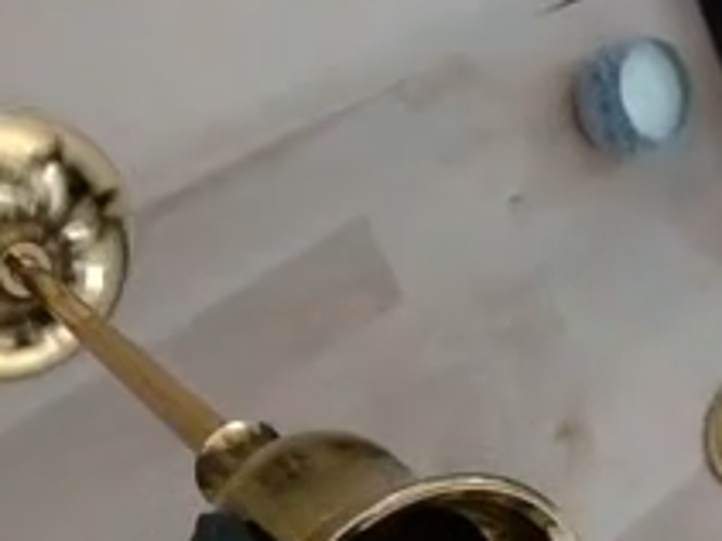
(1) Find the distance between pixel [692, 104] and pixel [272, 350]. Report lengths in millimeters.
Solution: Roughly 291 millimeters.
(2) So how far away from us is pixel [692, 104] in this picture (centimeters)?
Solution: Roughly 66.9 centimeters.
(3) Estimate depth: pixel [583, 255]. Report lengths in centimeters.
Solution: Roughly 65.9 centimeters.
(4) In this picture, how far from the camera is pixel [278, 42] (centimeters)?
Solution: Roughly 37.1 centimeters.
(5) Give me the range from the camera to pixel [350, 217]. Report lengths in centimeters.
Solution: Roughly 56.7 centimeters.
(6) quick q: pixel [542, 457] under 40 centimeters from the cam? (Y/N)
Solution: N.
